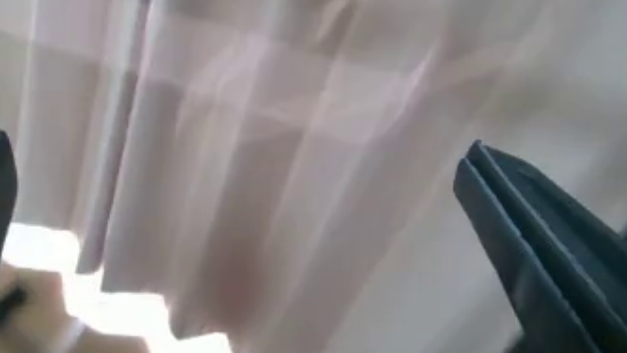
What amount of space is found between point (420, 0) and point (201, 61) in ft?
1.069

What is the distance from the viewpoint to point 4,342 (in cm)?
104.7

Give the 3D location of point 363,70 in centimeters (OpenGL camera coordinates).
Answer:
(6.3, 13.8, -83.7)

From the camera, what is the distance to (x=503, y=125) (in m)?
0.819

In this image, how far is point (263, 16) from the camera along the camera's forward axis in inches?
32.96

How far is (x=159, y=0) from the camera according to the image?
873 millimetres

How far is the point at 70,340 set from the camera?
3.607 ft

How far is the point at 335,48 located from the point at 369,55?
0.045 m

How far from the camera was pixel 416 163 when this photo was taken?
889 mm

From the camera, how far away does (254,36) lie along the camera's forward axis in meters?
0.858

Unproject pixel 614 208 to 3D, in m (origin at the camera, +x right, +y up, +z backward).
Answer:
(0.357, -0.040, -0.818)

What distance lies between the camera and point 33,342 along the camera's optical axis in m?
1.067

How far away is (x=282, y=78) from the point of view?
880mm

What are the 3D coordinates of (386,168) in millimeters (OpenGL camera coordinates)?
(100, 10, -909)
